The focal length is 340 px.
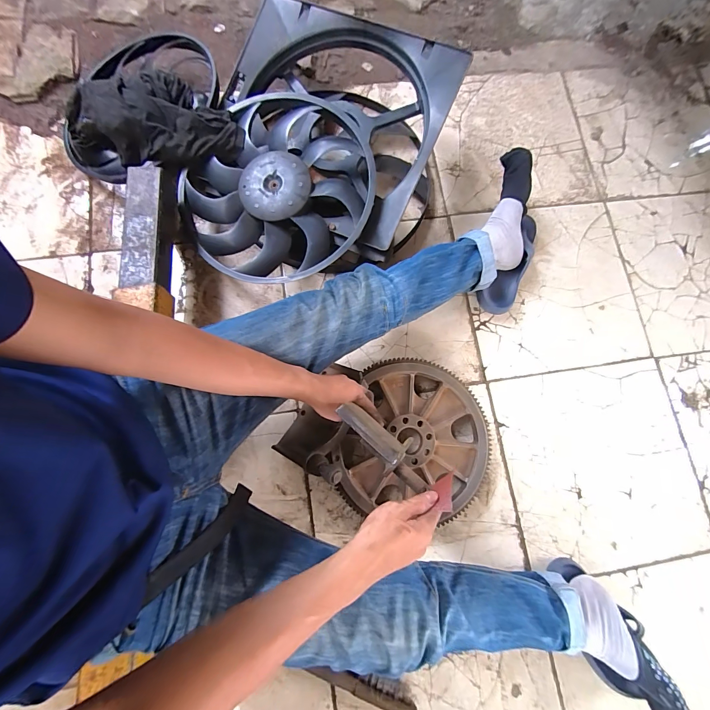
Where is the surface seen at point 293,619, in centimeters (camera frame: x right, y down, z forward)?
(-5.6, 24.3, 31.0)

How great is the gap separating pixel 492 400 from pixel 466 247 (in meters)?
0.327

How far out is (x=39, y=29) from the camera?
0.814 meters

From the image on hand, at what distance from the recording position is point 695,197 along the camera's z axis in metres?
0.848

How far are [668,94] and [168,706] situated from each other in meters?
1.536

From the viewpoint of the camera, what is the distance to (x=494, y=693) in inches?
24.06

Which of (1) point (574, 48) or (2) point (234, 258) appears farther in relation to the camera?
(1) point (574, 48)

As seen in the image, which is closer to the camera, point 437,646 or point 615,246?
point 437,646

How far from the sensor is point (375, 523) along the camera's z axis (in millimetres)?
369

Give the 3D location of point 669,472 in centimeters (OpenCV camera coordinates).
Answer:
(66.0, 24.7, 70.8)

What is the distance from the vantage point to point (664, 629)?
0.644 m

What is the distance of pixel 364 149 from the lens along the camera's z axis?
2.228ft

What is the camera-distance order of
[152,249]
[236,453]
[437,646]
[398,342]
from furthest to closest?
[398,342], [236,453], [152,249], [437,646]

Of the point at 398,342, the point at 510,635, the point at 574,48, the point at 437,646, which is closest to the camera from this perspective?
the point at 437,646

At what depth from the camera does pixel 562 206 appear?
33.01 inches

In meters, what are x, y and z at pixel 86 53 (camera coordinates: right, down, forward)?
(-0.667, -0.750, 0.837)

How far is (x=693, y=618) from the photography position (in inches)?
25.58

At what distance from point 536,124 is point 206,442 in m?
1.074

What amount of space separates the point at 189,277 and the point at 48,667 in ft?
2.093

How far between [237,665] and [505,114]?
118.8 centimetres

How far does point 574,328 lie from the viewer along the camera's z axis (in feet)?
2.526

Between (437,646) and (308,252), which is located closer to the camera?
(437,646)

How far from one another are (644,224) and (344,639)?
1.071m
